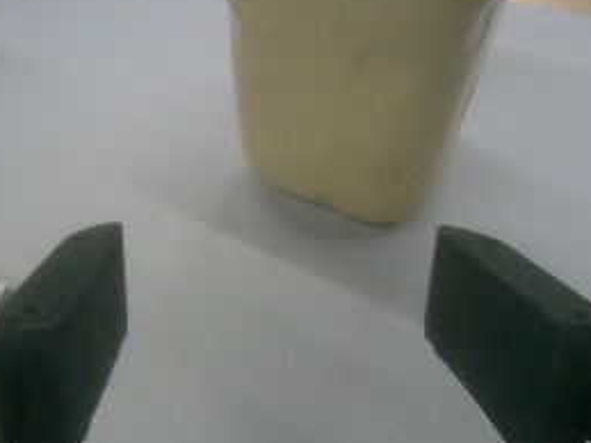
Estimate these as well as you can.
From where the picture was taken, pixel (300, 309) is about 7.7in away.
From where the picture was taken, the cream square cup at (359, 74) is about 6.2in away.
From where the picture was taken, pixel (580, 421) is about 2.9in away.
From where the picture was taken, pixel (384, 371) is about 7.2in away.
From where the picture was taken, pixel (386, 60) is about 5.9in away.
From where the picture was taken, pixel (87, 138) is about 10.0in away.
